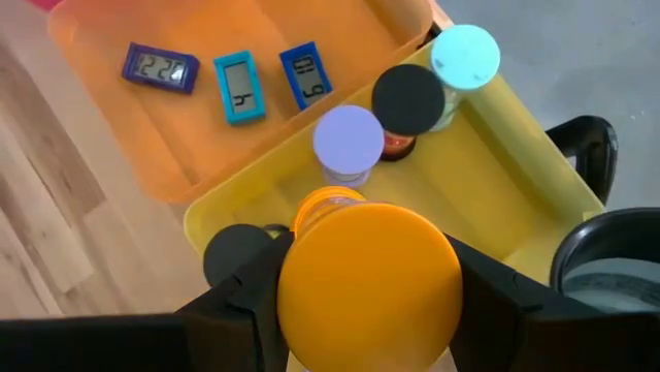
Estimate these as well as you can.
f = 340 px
Find the difference in distance from the camera, the yellow tray at (517, 196) versus the spot at (376, 350).
(a) 18.9 inches
(b) 40.9 inches
(c) 4.0 inches
(d) 8.7 inches
Answer: (d)
Which of the two, the spot at (598, 51) or the spot at (516, 274), is further from the camera?
(a) the spot at (598, 51)
(b) the spot at (516, 274)
Answer: (a)
How far from the camera would you say the spot at (578, 106) is?
(a) 163.3 inches
(b) 45.7 inches
(c) 69.8 inches
(d) 106.8 inches
Answer: (b)
Any idea how far the yellow tray at (517, 196) is from the spot at (376, 350)?
(a) 5.0 inches
(b) 10.6 inches
Answer: (b)
Say which is nearer to the lens: the spot at (146, 103) or the spot at (595, 235).
(a) the spot at (595, 235)
(b) the spot at (146, 103)
Answer: (a)
What's the depth of the spot at (432, 271) in this frame?
(a) 1.7 inches
(b) 5.2 inches
(c) 8.9 inches
(d) 3.0 inches
Answer: (d)
